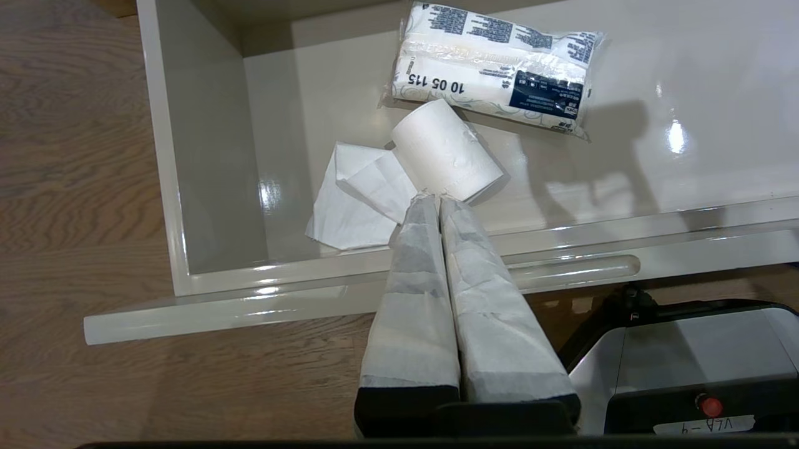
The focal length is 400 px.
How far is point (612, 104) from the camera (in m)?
0.428
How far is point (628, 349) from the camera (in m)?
0.560
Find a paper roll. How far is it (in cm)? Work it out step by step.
Location: (450, 167)
Edge pixels: (409, 113), (472, 196)
Size in pixels = √((472 - 409)² + (196 - 113)²) = 104 px
Physical size ≈ 10.1 cm
Depth = focal length · physical size / size in pixels = 400 · 10.1 / 104 = 38.8 cm
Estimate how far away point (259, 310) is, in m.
0.245
